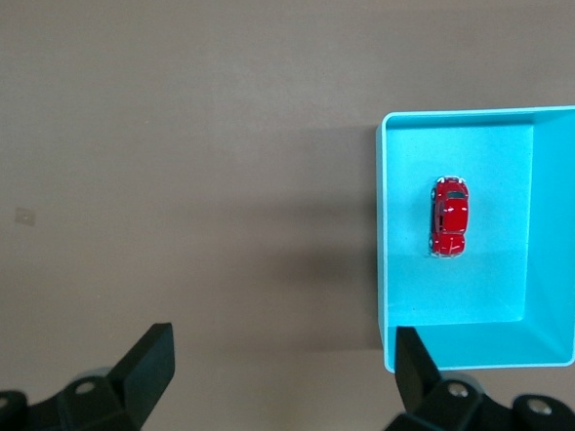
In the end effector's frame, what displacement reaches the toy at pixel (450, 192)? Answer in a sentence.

Relative to the gripper's fingertips, the toy at pixel (450, 192) is positioned 20.0 cm to the right, 2.7 cm up and 34.8 cm forward.

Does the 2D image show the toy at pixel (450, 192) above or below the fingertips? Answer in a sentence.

The toy at pixel (450, 192) appears above the fingertips in the 2D image.

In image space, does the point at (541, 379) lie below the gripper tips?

Yes.

